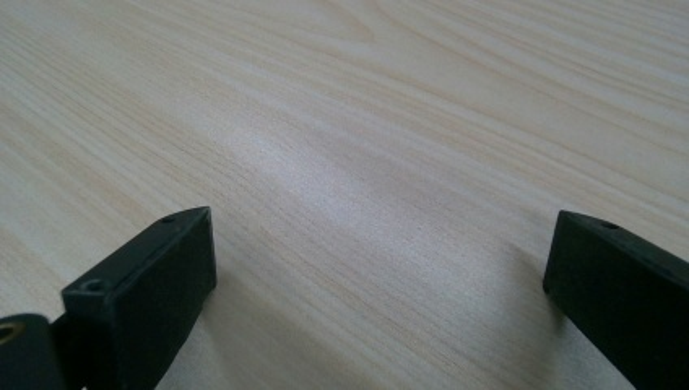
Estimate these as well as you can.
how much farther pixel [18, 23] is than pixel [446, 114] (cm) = 2.3
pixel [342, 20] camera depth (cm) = 15.0
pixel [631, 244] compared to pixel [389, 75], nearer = pixel [631, 244]
